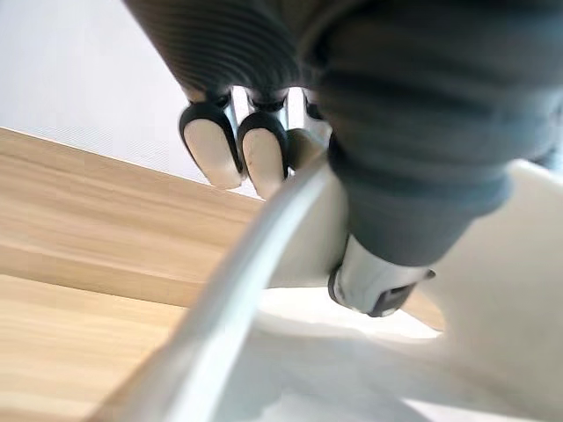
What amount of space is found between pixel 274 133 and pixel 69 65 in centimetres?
16.1

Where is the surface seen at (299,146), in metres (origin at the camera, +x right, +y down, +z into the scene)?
(0.004, -0.027, 0.098)

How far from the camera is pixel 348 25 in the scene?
45 millimetres

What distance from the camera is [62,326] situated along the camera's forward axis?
3.83 inches

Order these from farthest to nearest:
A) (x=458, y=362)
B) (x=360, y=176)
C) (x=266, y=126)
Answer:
(x=458, y=362), (x=266, y=126), (x=360, y=176)

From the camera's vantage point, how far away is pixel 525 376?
5.00 inches

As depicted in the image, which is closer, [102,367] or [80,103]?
[102,367]

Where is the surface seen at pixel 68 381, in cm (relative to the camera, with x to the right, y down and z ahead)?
(-6.6, 4.9, 7.8)

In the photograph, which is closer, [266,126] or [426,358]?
[266,126]

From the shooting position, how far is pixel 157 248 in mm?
119

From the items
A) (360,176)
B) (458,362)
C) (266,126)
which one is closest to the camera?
(360,176)

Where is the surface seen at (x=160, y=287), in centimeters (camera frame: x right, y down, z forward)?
(-5.8, 3.1, 11.9)

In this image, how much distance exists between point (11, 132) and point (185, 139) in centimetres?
8.0

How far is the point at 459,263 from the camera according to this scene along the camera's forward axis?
11.3 centimetres

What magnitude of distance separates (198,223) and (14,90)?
14.3cm

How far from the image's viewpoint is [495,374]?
13.3 centimetres

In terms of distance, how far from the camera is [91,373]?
0.275ft

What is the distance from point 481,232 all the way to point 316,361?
0.086 metres

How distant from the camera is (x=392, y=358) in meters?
0.139

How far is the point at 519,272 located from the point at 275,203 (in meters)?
0.108

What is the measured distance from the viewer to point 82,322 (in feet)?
0.332

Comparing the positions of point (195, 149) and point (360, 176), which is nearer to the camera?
point (360, 176)
